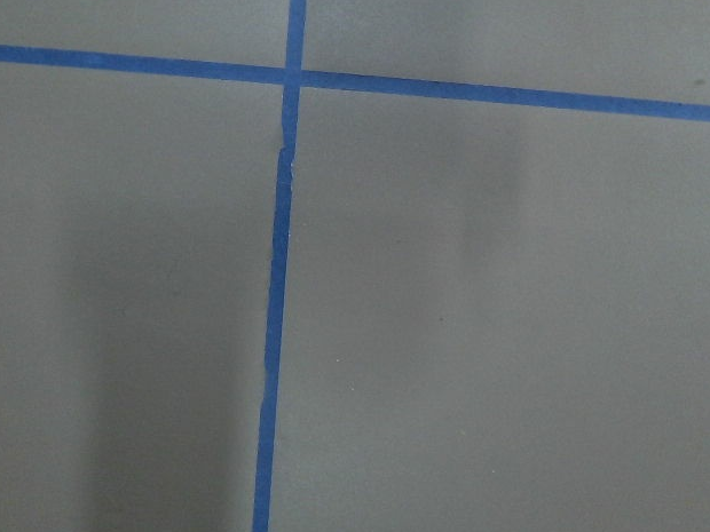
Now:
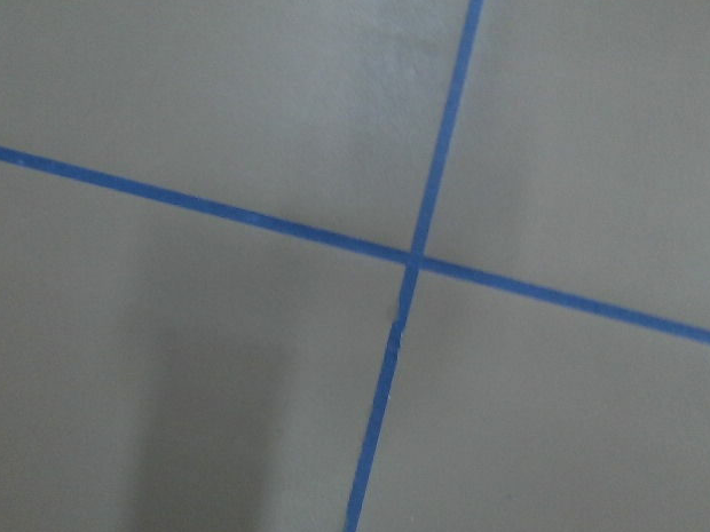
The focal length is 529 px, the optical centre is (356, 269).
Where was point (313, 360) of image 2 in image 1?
[197, 210]
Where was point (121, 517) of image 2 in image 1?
[25, 411]
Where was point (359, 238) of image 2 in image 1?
[222, 62]
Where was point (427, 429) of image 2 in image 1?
[338, 262]
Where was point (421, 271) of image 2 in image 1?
[302, 88]
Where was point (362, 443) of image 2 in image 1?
[269, 289]
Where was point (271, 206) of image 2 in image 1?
[114, 42]
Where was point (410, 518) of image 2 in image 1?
[336, 359]
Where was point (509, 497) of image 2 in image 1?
[439, 319]
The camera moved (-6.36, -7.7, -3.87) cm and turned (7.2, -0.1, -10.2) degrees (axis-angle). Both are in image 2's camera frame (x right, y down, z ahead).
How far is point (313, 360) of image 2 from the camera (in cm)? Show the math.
In image 1: (197, 210)
Lens distortion: small
Corrected for the turn = (197, 210) rotated by (-7.2, 0.1, 10.2) degrees = (206, 250)
Parallax in y = 250 - 360 = -110 px
Pixels from centre = 250 - 269 = -19 px
Depth = (focal length · move down - pixels from centre · move ahead) / parallax = (529 · (-7.7) - (-19) · (-3.87)) / (-110) = (-4073.3 - 73.53) / (-110) = -4146.83 / (-110) = 37.7 cm
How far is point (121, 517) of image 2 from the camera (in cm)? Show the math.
In image 1: (25, 411)
Lens distortion: small
Corrected for the turn = (25, 411) rotated by (-7.2, 0.1, 10.2) degrees = (-12, 420)
Parallax in x = -12 - 121 = -133 px
Pixels from centre = -12 - 356 = -368 px
Depth = (focal length · move right - pixels from centre · move ahead) / parallax = (529 · (-6.36) - (-368) · (-3.87)) / (-133) = (-3364.44 - 1424.16) / (-133) = -4788.6 / (-133) = 36.0 cm
